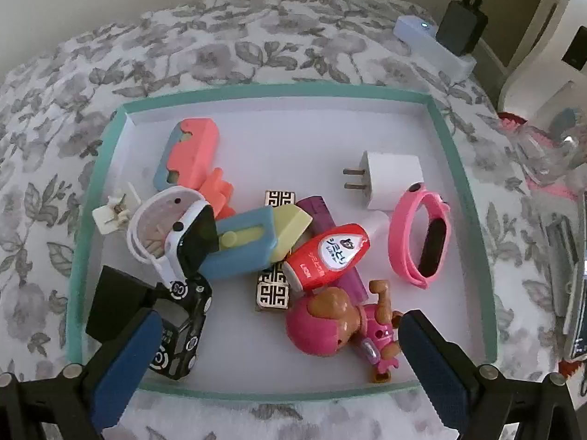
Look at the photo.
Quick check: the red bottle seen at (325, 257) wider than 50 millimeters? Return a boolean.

false

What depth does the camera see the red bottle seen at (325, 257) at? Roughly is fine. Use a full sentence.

Seen from the camera, the red bottle seen at (325, 257) lies at a depth of 0.16 meters.

